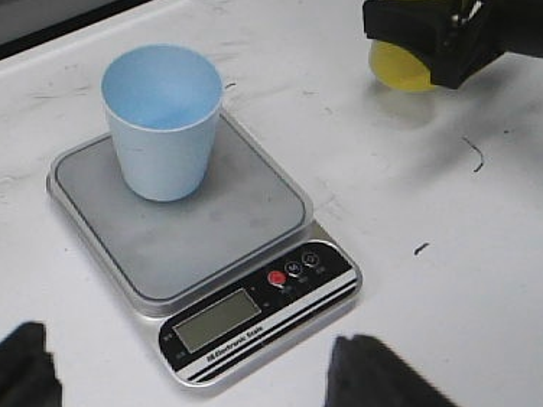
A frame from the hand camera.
Q1. In this picture, how far from the camera is the surface at <191, 160>?
A1. Its depth is about 44.0 cm.

Q2. Where along the depth axis is the surface at <371, 94>, counting from the camera?
A2. 61.6 cm.

Q3. Compare the depth of the surface at <158, 35> and the surface at <213, 75>; which is closer to the camera?
A3. It looks like the surface at <213, 75> is nearer.

Q4. Between the surface at <406, 166> and the surface at <234, 201>, how far is it?
A4. Roughly 15.9 cm in a straight line.

Q5. Need depth of the surface at <426, 9> from the camera.
A5. Somewhere near 47.6 cm.

Q6. Find the depth of the surface at <234, 201>.
A6. Maybe 48.2 cm.

Q7. Using depth, how far is the surface at <213, 75> from the surface at <158, 35>?
A7. I'd say 22.6 cm.

